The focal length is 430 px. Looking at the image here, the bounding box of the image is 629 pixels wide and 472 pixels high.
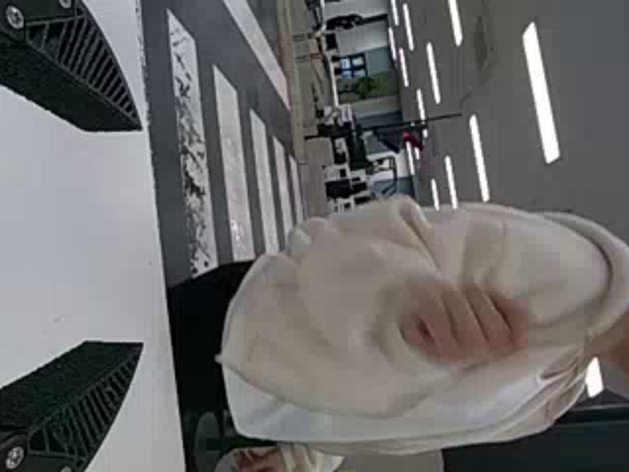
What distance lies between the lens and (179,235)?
2.320 meters

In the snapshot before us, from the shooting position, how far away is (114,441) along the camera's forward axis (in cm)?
44.8

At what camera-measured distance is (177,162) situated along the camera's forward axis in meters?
2.424

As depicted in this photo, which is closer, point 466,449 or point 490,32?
point 466,449

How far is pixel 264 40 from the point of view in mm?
5336

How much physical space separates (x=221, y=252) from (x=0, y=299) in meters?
2.587

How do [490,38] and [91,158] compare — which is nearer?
[91,158]

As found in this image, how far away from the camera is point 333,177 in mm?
9245

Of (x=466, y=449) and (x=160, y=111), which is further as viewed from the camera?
(x=160, y=111)

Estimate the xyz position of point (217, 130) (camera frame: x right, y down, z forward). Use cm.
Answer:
(-72.8, -78.5, 314.0)

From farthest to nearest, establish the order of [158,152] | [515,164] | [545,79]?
[515,164] → [545,79] → [158,152]

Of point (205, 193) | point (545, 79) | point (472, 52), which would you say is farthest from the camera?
point (472, 52)

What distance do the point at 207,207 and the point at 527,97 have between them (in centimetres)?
340.0

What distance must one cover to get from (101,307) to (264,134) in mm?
4421

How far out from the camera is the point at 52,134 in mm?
420

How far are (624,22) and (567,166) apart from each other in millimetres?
1230

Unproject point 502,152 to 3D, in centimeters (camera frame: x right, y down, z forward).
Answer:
(226.5, -101.5, 527.9)

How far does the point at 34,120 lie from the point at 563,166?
4.119 m

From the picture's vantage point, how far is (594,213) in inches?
130.89

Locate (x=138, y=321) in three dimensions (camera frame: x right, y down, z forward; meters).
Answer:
(-0.222, 0.108, 0.525)

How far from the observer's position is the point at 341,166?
30.397 ft

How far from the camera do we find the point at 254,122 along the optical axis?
4.304 meters

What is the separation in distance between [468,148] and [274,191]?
373.5 cm
